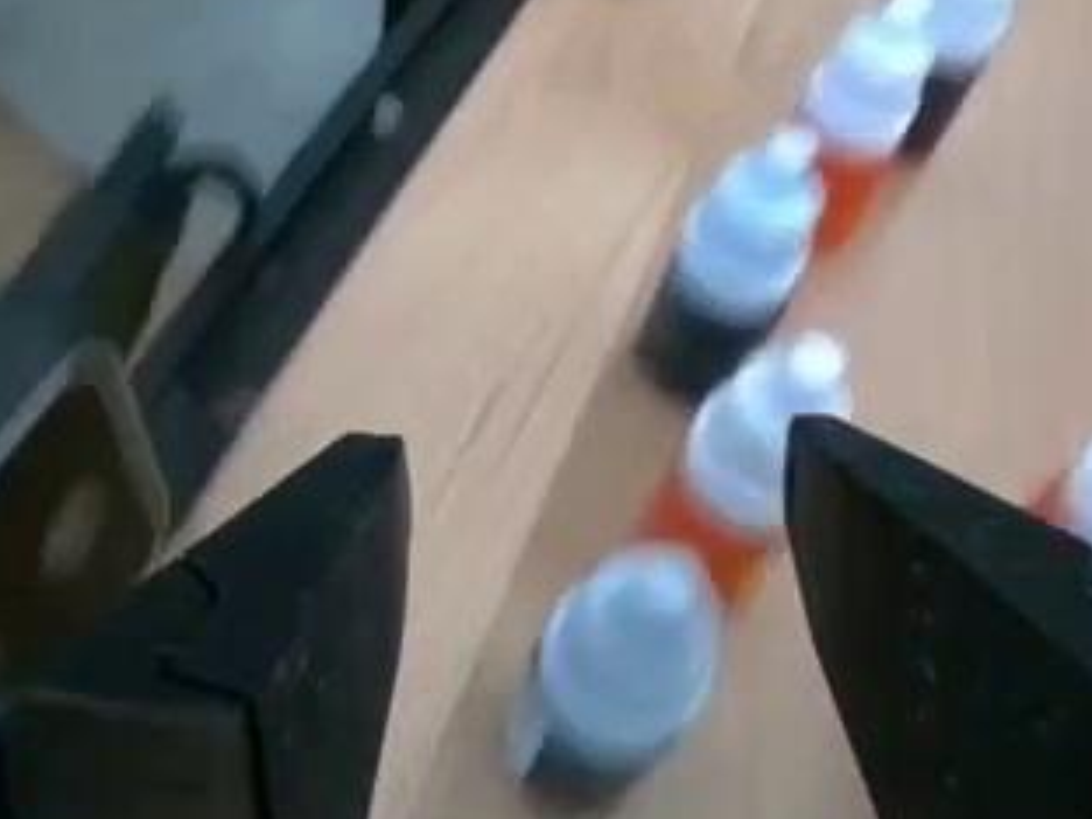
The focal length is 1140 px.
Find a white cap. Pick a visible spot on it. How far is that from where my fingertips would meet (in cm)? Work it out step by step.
Where the fingertips would meet: at (603, 457), depth ~ 10.9 cm
White cap: at (631, 642), depth ~ 11.5 cm
Ahead = object depth - fingertip depth = 11.5 - 10.9 = 0.6 cm
Right of the fingertips ~ 0.4 cm
Down from the fingertips ~ 2.0 cm
Distance = sqrt(ahead**2 + right**2 + down**2) = sqrt(0.6**2 + 0.4**2 + 2.0**2) = 2.1 cm
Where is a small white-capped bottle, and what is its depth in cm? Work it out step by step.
Position in the image: (747, 225)
Edges: (679, 239), (797, 285)
Size in pixels = sqrt((797 - 679)**2 + (285 - 239)**2) = 127 px
Physical size ~ 1.7 cm
Distance from the camera = focal length * physical size / size in pixels = 1140 * 1.7 / 127 = 15.3 cm
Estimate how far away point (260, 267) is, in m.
0.18
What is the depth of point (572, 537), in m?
0.16
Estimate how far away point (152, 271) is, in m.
0.15
